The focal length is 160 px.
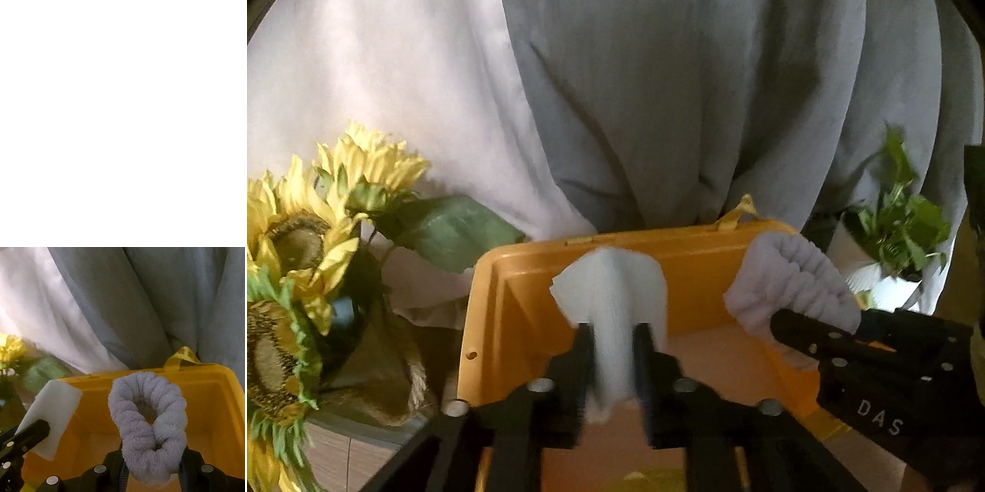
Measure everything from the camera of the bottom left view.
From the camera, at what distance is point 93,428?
0.984 feet

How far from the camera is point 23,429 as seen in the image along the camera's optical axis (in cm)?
12.4

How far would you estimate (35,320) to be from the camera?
24.1 centimetres

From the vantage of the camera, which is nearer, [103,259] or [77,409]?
[103,259]

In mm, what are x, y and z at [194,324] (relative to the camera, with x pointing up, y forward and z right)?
(70, 218, 103)

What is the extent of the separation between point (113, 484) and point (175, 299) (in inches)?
8.41

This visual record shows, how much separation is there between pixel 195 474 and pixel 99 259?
0.22 meters

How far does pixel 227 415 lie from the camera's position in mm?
147

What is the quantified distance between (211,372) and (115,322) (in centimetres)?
15.2

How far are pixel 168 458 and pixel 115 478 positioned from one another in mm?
30

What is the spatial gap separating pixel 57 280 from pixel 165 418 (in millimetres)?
309

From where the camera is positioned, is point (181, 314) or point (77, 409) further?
point (77, 409)

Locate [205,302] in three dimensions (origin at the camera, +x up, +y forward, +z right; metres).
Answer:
(0.099, 0.195, 0.111)

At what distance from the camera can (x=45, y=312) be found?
0.25 metres

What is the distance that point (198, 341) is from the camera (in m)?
0.23

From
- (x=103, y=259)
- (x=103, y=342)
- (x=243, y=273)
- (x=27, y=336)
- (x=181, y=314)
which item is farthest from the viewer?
(x=103, y=342)

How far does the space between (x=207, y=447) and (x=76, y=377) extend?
24.4 centimetres

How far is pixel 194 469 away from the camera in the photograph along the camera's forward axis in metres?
0.06

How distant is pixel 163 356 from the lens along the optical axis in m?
0.25

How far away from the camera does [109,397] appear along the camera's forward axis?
0.12m

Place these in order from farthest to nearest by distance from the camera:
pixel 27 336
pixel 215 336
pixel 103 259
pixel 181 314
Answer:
pixel 27 336, pixel 181 314, pixel 215 336, pixel 103 259

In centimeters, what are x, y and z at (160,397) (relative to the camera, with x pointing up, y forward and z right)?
(-1.9, 10.7, 2.6)

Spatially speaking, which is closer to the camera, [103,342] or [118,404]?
[118,404]
